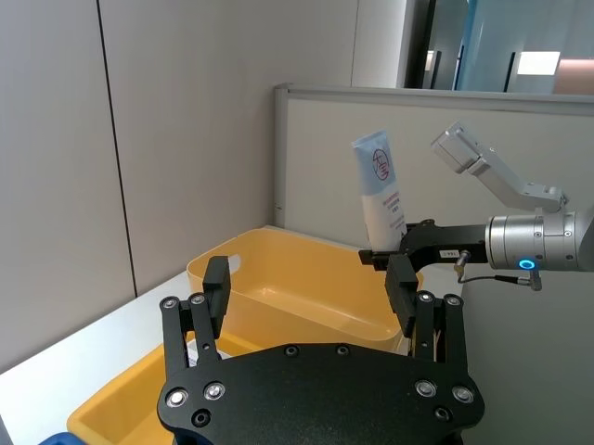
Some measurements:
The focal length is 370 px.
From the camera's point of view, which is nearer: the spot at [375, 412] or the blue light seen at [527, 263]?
The spot at [375, 412].
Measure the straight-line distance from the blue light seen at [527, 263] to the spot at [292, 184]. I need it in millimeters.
Roughly 594 mm.
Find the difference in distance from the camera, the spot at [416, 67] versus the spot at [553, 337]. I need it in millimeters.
Roughly 1485 mm.
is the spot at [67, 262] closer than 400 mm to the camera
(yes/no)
No.
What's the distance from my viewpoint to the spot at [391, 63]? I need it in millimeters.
Roughly 1470 mm.
